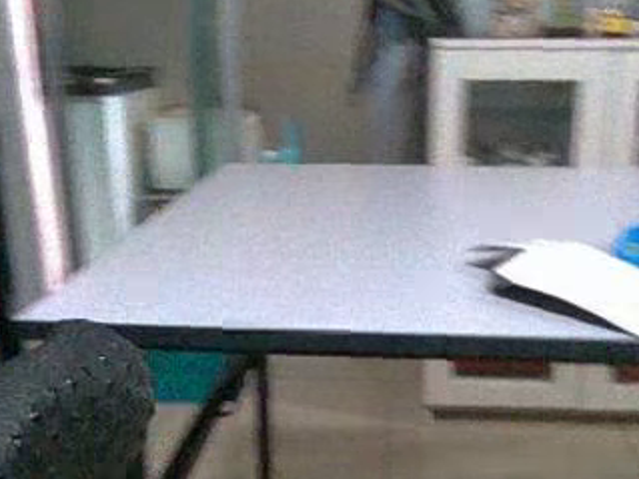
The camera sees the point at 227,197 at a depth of 102.9 cm.
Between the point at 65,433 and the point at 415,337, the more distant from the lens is the point at 415,337.
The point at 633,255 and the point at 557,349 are 18.3 cm apart.
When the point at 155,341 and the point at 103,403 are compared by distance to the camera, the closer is the point at 103,403.
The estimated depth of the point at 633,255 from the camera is 70.6 cm.
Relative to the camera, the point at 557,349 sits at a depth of 57.2 cm.
